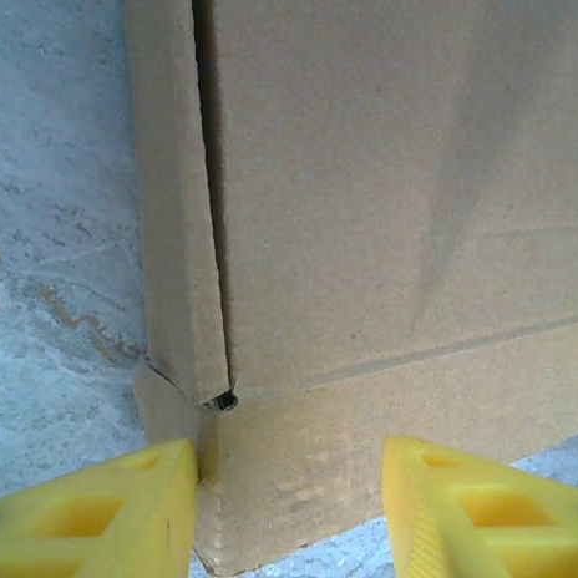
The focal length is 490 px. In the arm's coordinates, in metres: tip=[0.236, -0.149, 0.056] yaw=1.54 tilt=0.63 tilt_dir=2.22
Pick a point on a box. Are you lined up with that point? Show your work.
Box: pixel (407, 182)
Where the gripper would land if lowered vertically: (287, 463)
Offset right in the picture ~ 0.022 m
Offset up in the picture ~ 0.054 m
Picture right, in the arm's axes = (cos(yaw), sin(yaw)) = (cos(1.54), sin(1.54)) = (0.031, 1.000)
Picture up, in the arm's axes = (-sin(yaw), cos(yaw)) = (-1.000, 0.031)
Move = offset right * picture right + offset up * picture up = 0.022 * (0.031, 1.000) + 0.054 * (-1.000, 0.031) = (-0.053, 0.024) m
Goal = tip + move = (0.236, -0.149) + (-0.053, 0.024) = (0.183, -0.125) m
Distance to move = sqrt((-0.053)**2 + 0.024**2) = 0.058 m
Lined up (within 0.02 m)? 0.058 >= 0.02, so no
